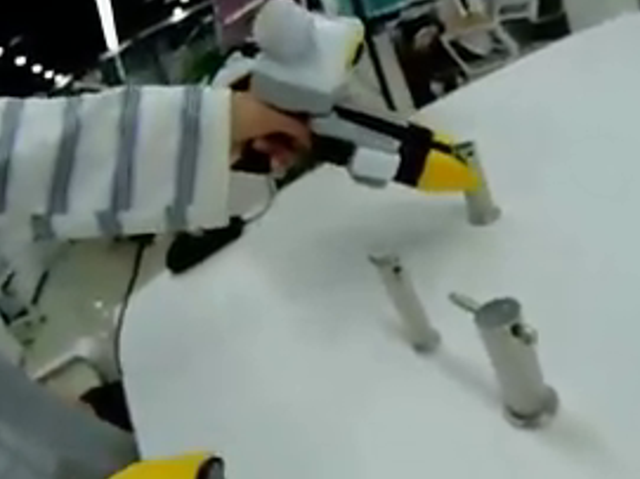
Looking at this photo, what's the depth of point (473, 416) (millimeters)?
Around 227 mm
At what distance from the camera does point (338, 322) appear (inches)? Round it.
Around 14 in
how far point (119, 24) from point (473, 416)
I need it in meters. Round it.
Around 5.88 m
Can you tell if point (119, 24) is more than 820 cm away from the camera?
No
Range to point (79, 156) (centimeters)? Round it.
Around 33 cm
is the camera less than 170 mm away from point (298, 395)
No
